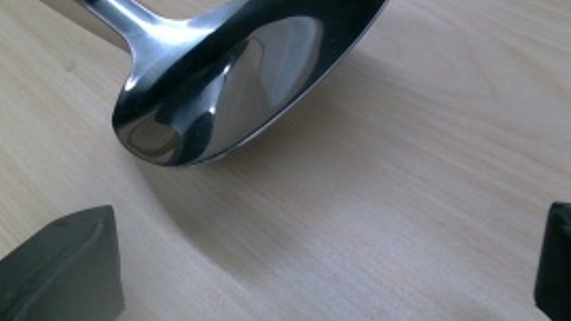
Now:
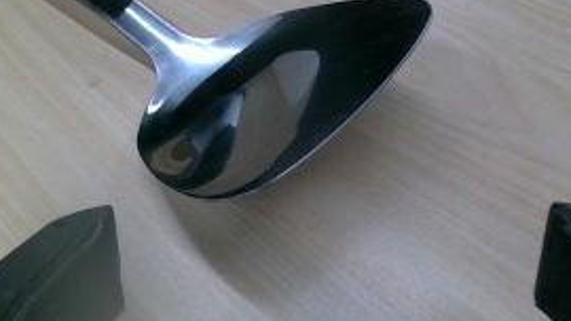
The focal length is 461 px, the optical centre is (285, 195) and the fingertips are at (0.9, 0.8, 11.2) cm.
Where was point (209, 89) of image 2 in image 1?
[183, 68]
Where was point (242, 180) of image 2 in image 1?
[213, 152]
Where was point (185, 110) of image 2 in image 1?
[159, 88]
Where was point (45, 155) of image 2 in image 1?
[23, 138]
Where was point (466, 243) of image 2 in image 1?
[435, 208]
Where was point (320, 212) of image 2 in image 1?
[292, 182]
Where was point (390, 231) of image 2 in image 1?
[361, 199]
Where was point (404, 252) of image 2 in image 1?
[376, 218]
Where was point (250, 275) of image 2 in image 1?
[226, 246]
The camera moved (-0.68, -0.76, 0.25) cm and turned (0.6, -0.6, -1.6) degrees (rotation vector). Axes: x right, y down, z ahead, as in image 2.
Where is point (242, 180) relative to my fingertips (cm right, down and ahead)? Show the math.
Same point in image 1: (213, 152)
Lens distortion: small
Corrected for the turn = (213, 152) rotated by (-0.6, 0.6, 1.6) degrees = (219, 155)
Disparity in y = 155 - 180 = -25 px
Pixels from centre = 155 - 195 = -40 px
Depth = (focal length * move down - pixels from centre * move ahead) / disparity = (461 * (-0.76) - (-40) * 0.25) / (-25) = (-350.36 - (-10)) / (-25) = -340.36 / (-25) = 13.6 cm
Right of the camera = (x - centre x) * depth / focal length = (242 - 285) * 13.6 / 461 = -1.3 cm
Down from the camera = (y - centre y) * depth / focal length = (180 - 195) * 13.6 / 461 = -0.4 cm
Offset = (right, down, depth) - fingertips = (-1.3, -0.4, 13.6) - (0.9, 0.8, 11.2) = (-2.2, -1.2, 2.4) cm
Would the fingertips close on that exact spot? no
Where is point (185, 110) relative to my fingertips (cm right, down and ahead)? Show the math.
Same point in image 1: (159, 88)
Lens distortion: small
Corrected for the turn = (159, 88) rotated by (-0.6, 0.6, 1.6) degrees = (167, 90)
Disparity in y = 90 - 110 = -20 px
Pixels from centre = 90 - 195 = -105 px
Depth = (focal length * move down - pixels from centre * move ahead) / disparity = (461 * (-0.76) - (-105) * 0.25) / (-20) = (-350.36 - (-26.25)) / (-20) = -324.11 / (-20) = 16.2 cm
Right of the camera = (x - centre x) * depth / focal length = (185 - 285) * 16.2 / 461 = -3.5 cm
Down from the camera = (y - centre y) * depth / focal length = (110 - 195) * 16.2 / 461 = -3.0 cm
Offset = (right, down, depth) - fingertips = (-3.5, -3.0, 16.2) - (0.9, 0.8, 11.2) = (-4.4, -3.8, 5.0) cm
Would the fingertips close on that exact spot? no
